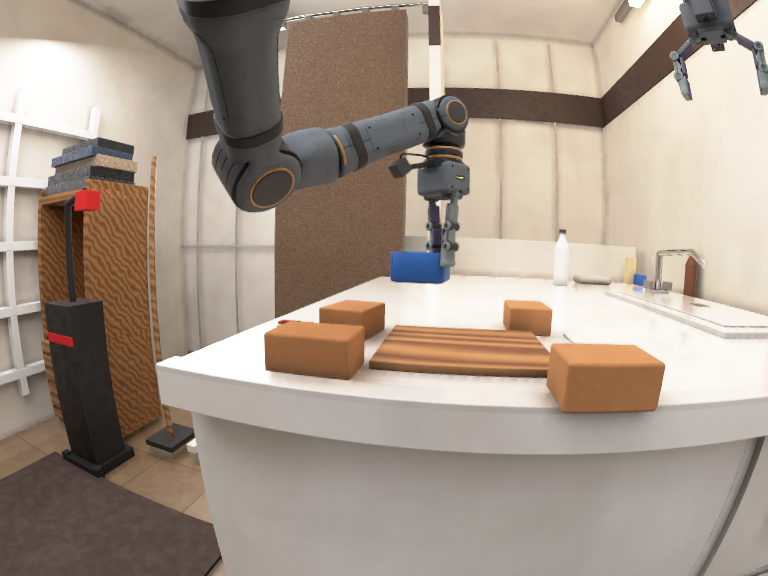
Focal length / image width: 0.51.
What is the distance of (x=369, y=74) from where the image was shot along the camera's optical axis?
1.728 meters

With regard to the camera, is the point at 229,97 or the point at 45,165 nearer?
the point at 229,97

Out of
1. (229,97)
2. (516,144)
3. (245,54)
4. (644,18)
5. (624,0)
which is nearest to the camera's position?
(245,54)

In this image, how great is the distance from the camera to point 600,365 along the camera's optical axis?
1.009 feet

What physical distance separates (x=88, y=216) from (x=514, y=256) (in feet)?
7.047

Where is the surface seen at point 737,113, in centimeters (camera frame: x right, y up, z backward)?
(129.3, 63.8, -90.0)

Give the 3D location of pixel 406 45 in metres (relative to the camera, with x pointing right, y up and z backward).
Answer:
(0.114, 1.229, -1.709)

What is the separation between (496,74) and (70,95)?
2.906 metres

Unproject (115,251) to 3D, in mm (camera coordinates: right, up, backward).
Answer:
(-1351, 184, -1632)

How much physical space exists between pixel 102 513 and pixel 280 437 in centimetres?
131.9

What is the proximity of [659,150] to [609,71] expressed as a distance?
36.66 inches

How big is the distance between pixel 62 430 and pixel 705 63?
12.015 ft

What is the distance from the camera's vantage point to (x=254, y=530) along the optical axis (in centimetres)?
49.5

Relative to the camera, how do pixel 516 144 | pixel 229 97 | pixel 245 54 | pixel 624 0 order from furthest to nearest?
pixel 516 144 → pixel 624 0 → pixel 229 97 → pixel 245 54

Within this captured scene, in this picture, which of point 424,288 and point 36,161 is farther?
point 36,161

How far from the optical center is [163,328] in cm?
283.9

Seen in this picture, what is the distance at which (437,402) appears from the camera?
1.176 ft

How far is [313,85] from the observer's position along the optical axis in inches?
70.28

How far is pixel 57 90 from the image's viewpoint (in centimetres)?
155.3

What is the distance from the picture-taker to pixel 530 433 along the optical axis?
1.128 feet

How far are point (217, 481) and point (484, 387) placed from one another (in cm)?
41.0

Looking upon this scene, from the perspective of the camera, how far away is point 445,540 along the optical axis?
438 mm
